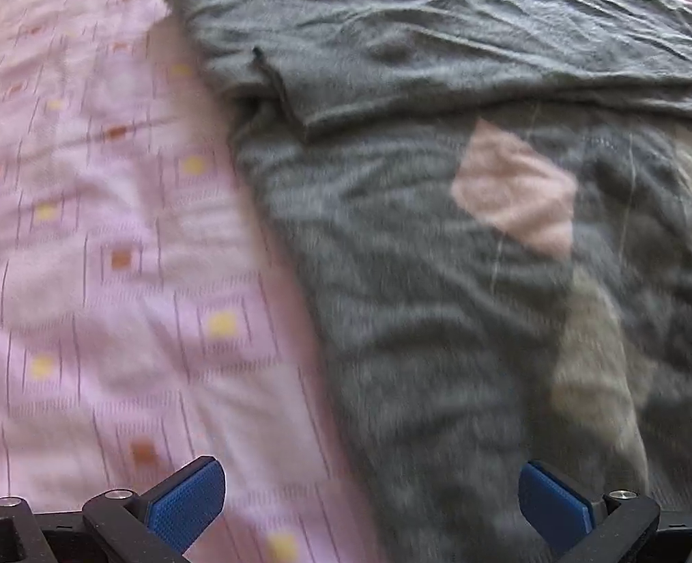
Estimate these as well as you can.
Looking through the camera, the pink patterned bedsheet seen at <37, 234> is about 219 millimetres away.
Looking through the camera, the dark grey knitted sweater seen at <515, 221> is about 214 millimetres away.
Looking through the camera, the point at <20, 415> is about 174 millimetres away.
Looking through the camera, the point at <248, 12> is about 286 millimetres away.
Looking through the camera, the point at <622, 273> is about 206 millimetres away.
